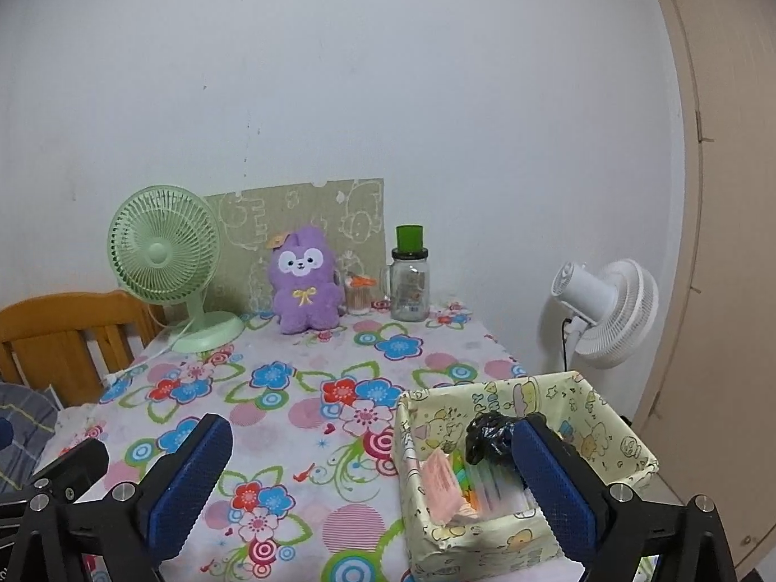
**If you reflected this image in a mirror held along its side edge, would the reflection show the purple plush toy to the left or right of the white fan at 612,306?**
Right

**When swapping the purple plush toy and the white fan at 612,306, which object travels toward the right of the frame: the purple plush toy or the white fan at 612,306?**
The purple plush toy

